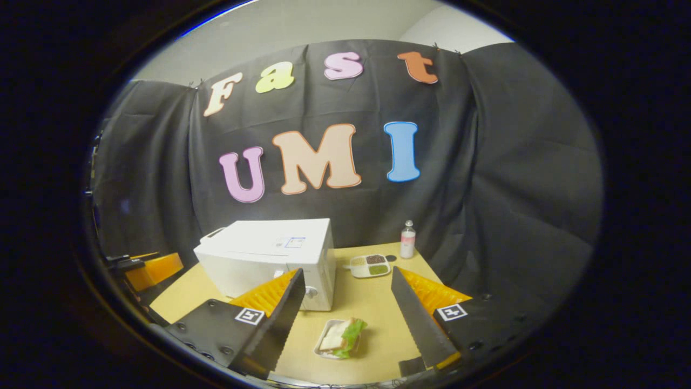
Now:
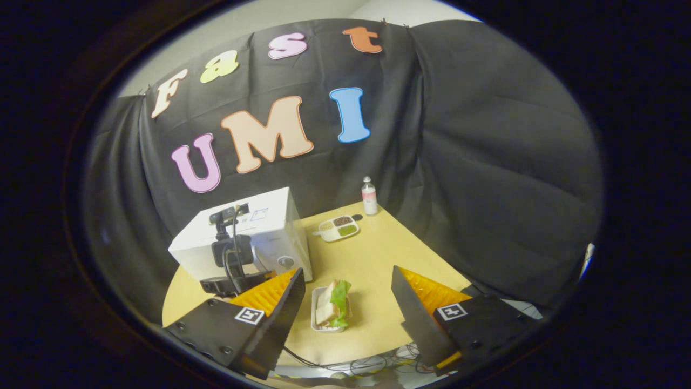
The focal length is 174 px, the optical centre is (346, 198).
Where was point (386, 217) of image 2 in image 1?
[420, 262]
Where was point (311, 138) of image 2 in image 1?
[360, 172]
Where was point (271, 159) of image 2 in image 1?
[317, 186]
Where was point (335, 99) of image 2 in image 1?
[389, 133]
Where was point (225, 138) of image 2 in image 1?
[275, 155]
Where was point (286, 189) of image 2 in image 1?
[327, 220]
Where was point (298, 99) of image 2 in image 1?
[351, 128]
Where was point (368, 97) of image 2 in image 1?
[422, 134]
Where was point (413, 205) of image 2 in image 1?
[449, 253]
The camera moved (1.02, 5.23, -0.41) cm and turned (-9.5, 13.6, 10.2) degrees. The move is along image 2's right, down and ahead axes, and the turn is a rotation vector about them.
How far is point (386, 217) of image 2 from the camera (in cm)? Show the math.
Match in image 1: (420, 262)
Lens distortion: too large to triangulate
Depth ≈ 74.8 cm
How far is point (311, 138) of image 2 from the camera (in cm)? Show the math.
Match in image 1: (360, 172)
Lens distortion: too large to triangulate
Depth ≈ 71.8 cm
